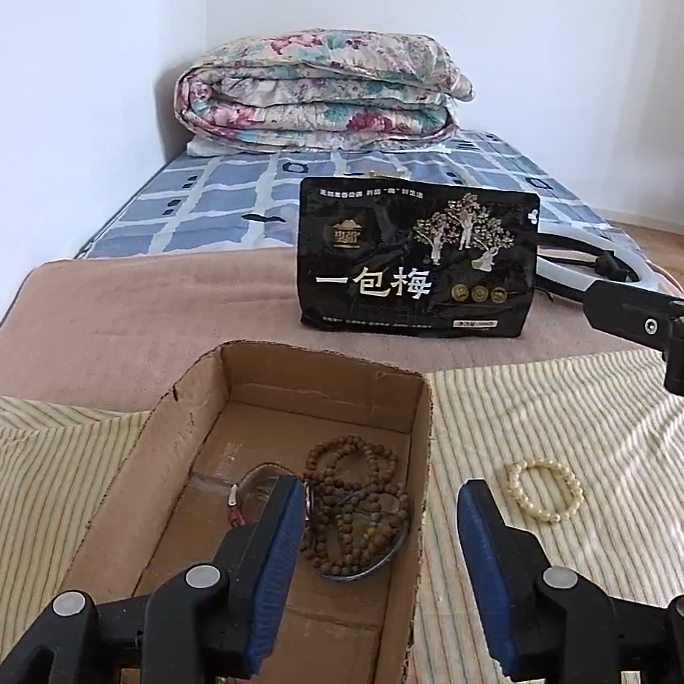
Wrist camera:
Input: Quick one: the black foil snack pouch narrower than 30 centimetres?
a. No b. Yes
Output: b. Yes
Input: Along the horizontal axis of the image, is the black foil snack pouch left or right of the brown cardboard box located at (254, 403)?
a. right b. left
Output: a. right
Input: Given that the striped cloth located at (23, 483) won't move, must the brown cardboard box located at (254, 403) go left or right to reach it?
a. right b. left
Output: b. left
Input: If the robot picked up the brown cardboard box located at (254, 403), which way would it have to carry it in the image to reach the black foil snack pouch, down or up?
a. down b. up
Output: b. up
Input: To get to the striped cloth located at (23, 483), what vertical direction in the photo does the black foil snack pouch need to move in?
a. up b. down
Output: b. down
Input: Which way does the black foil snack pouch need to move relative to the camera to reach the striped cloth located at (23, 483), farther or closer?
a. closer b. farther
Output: a. closer
